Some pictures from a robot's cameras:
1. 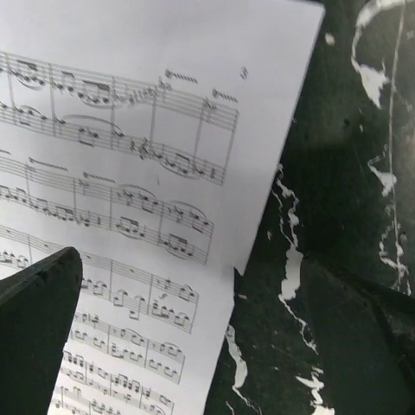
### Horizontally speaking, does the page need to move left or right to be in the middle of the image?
right

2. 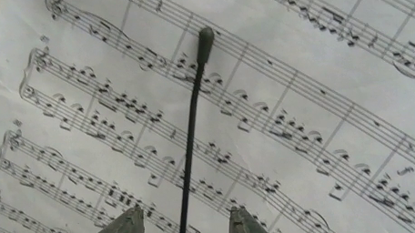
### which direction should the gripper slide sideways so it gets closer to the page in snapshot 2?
right

